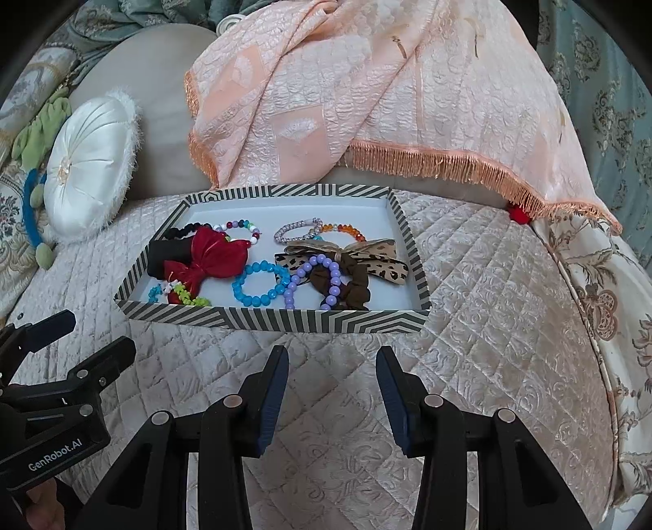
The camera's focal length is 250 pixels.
(1) Checking: how far is the peach fringed blanket at (387, 94) from my camera right now?
Solution: Around 11.8 in
(2) How far is the brown scrunchie from me, looking through this camera?
Solution: Around 9.0 in
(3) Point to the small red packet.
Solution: Not in this picture
(4) Estimate how far from the lens pixel (529, 271) is.
Solution: Around 11.1 in
(5) Does this frame include the red bow? Return a boolean.
Solution: True
